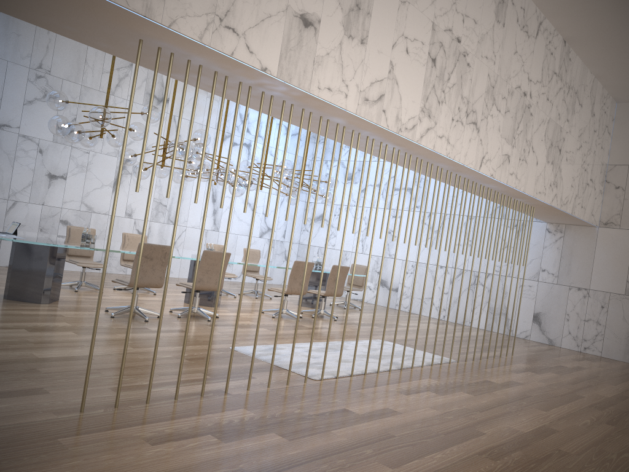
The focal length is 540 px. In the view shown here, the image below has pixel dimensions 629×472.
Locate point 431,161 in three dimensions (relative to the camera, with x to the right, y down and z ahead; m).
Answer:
(1.40, -0.90, 6.54)

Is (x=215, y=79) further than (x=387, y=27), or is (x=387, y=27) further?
(x=387, y=27)

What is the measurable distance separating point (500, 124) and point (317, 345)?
3696 millimetres

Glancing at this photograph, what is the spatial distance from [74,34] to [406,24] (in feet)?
9.94

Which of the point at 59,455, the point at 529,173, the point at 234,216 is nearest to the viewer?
the point at 59,455

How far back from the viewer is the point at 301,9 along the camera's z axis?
422 centimetres

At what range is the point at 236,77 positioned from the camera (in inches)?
168

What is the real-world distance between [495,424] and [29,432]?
361 centimetres

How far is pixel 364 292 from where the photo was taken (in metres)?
5.68

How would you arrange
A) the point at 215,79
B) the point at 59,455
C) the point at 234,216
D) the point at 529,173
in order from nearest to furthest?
the point at 59,455, the point at 215,79, the point at 529,173, the point at 234,216

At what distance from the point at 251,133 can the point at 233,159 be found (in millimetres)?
910

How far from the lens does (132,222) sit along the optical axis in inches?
476

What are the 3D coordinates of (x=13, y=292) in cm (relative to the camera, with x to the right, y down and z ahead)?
(-387, 72, 700)

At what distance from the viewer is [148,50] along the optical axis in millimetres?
3918

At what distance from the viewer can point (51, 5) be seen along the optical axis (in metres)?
3.33

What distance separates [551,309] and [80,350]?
9.37m

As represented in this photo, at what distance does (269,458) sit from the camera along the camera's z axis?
10.7 feet

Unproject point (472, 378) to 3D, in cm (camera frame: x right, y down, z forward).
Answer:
(188, 171, 651)

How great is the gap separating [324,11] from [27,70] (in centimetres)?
804

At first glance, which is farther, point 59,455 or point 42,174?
point 42,174

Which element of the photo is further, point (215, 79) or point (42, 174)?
point (42, 174)

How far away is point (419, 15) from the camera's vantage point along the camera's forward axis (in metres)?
5.41

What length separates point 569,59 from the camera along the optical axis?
8641mm
